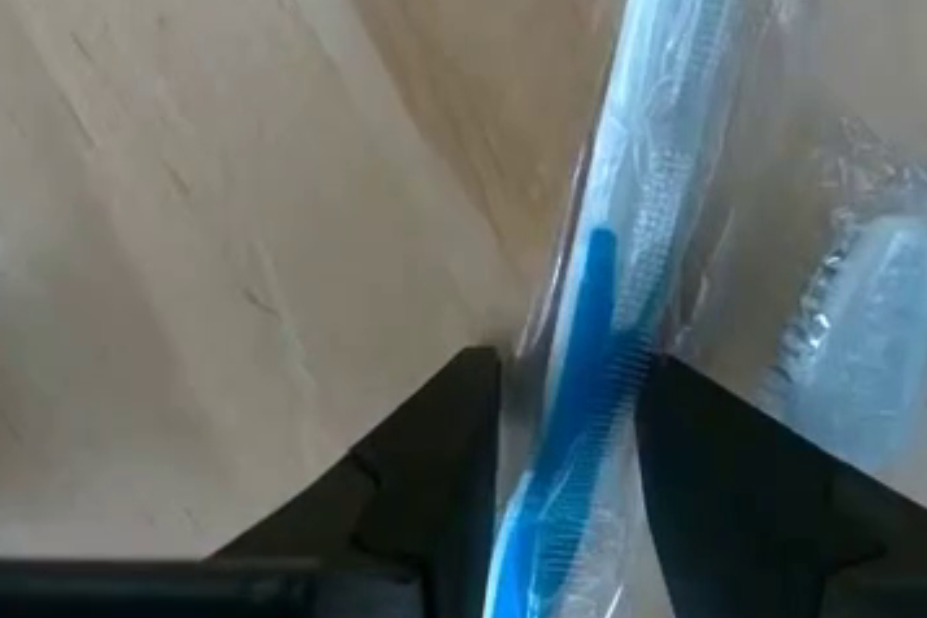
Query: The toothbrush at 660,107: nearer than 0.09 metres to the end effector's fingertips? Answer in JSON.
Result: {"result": true}
